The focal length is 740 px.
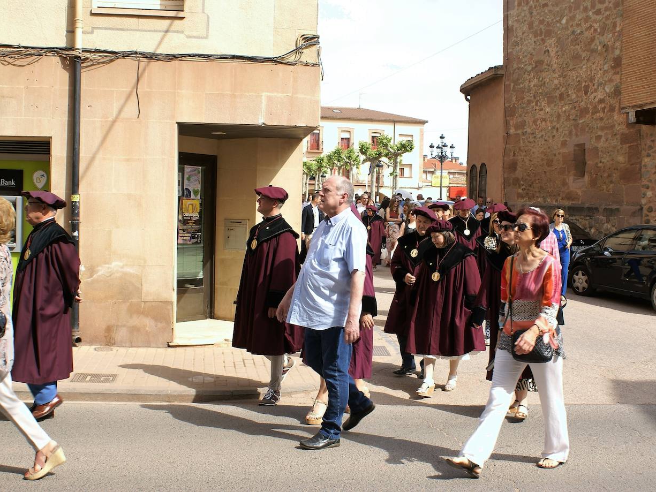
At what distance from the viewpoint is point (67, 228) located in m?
8.68

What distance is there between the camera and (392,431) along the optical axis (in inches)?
229

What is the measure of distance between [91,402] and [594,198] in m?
18.9

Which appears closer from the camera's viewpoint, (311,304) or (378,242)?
(311,304)

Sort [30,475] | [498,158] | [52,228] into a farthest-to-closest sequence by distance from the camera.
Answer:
[498,158], [52,228], [30,475]

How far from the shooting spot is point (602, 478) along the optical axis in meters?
4.81

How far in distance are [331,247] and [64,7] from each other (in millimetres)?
5566

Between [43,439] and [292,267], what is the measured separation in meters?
2.62

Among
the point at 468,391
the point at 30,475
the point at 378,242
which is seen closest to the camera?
the point at 30,475

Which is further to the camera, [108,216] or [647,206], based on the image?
[647,206]

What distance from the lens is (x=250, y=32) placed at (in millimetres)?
9003

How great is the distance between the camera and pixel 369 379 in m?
7.77

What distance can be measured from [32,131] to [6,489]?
5.34 meters

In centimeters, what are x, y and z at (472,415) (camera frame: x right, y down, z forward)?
(126, 147, 644)

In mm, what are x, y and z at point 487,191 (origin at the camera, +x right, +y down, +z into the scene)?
(6204, -2123, 28737)

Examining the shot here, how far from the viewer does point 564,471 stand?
4.94 metres

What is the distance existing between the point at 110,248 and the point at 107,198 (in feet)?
1.95

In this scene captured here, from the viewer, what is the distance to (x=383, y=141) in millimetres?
66841

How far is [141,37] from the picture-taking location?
8.81 m

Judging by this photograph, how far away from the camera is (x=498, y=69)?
1059 inches

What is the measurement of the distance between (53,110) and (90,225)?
4.66ft

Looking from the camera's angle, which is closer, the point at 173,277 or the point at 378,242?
the point at 173,277

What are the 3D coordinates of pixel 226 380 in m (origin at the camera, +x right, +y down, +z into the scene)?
(-1.00, 1.32, 7.22)
